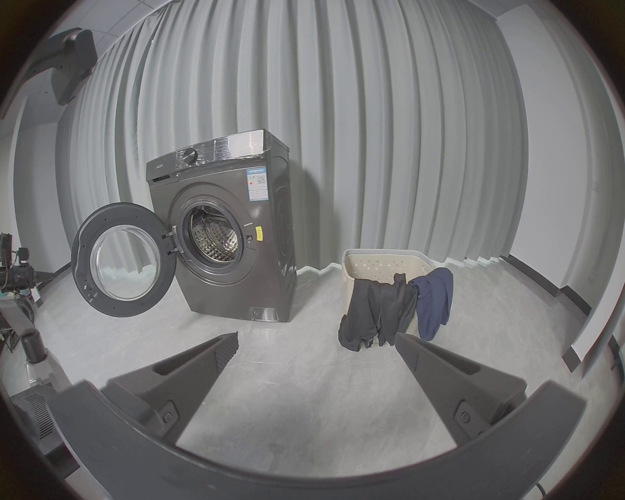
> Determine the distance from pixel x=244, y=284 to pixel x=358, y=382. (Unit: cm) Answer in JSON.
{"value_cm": 61.1}
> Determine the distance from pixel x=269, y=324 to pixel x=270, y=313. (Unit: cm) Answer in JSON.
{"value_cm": 8.2}
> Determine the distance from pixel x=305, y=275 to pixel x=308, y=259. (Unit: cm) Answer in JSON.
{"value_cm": 14.6}
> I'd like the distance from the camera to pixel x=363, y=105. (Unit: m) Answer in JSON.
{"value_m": 0.836}
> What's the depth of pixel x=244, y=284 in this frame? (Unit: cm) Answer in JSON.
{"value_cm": 71.1}
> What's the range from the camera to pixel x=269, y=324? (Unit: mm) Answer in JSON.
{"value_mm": 806}
